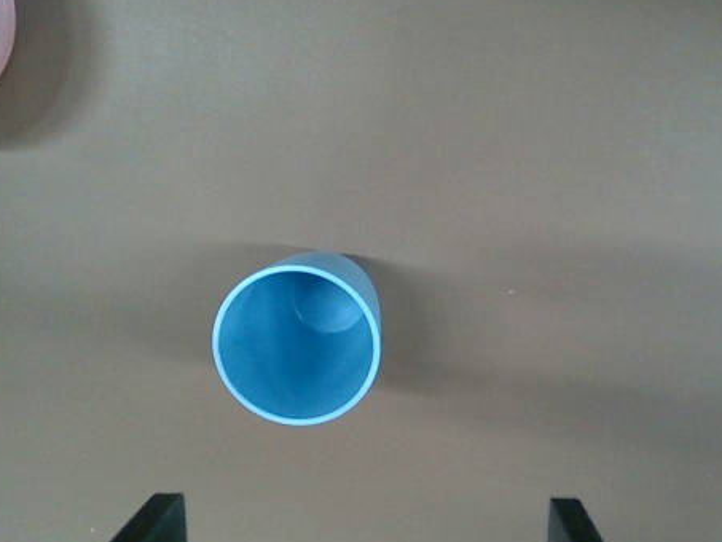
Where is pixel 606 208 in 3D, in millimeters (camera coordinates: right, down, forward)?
(150, -39, 367)

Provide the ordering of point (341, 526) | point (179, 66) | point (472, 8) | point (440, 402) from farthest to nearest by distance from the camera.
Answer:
1. point (341, 526)
2. point (440, 402)
3. point (179, 66)
4. point (472, 8)

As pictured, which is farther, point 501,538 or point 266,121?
point 501,538

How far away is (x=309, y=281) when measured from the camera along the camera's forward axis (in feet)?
1.288

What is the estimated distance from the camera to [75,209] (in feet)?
1.315

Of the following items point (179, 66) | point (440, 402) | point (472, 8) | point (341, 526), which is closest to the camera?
point (472, 8)

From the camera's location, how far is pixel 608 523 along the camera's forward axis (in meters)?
0.409

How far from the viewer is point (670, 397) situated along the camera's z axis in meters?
0.387

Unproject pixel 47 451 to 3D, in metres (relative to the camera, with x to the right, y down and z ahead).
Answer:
(-0.215, 0.125, 0.438)

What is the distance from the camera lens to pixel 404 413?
0.407 meters

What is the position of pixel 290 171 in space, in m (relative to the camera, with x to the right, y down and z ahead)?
(-0.042, -0.060, 0.383)

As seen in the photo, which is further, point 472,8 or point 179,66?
point 179,66

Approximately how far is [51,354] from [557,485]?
350mm

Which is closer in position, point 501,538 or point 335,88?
point 335,88

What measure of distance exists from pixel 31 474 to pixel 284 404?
240 mm

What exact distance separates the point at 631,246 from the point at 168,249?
29.0 cm

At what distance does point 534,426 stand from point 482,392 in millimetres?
43

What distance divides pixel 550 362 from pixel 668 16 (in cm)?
21.8

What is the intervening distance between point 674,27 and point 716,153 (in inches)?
3.07

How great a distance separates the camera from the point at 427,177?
375 millimetres

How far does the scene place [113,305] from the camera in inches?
16.20

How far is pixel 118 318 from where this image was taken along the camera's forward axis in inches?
16.26

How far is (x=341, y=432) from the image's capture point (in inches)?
16.32
